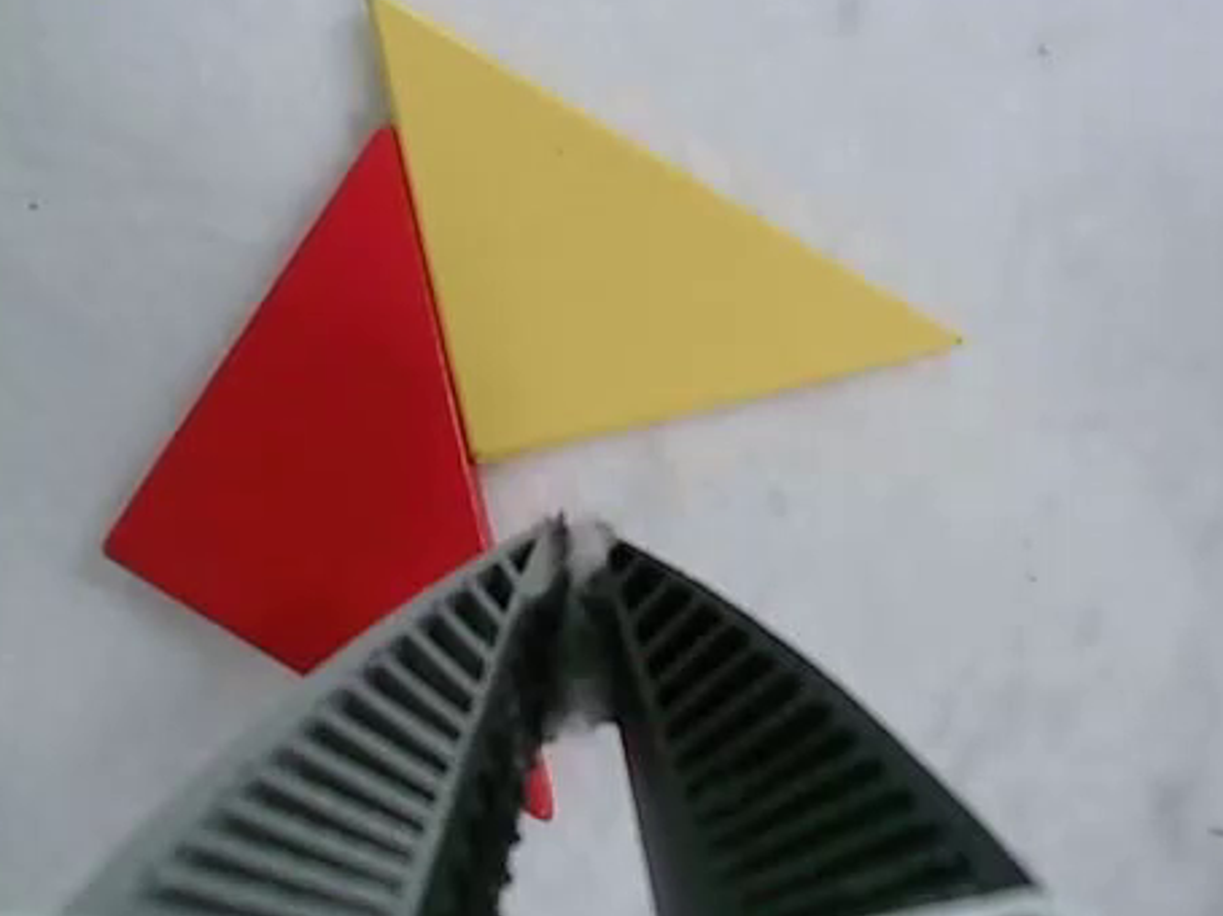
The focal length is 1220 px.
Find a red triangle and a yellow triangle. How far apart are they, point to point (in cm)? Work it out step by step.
Red triangle: at (303, 440), depth ≈ 15.9 cm
Yellow triangle: at (599, 276), depth ≈ 15.6 cm
Difference across the image ≈ 4.4 cm
Depth difference = 15.9 - 15.6 = 0.3 cm
Straight-line distance = sqrt(difference across the image^2 + depth difference^2) = sqrt(4.4^2 + 0.3^2) = 4.4 cm
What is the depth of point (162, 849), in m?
0.083
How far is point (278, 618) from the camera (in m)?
0.158
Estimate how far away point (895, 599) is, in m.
0.158
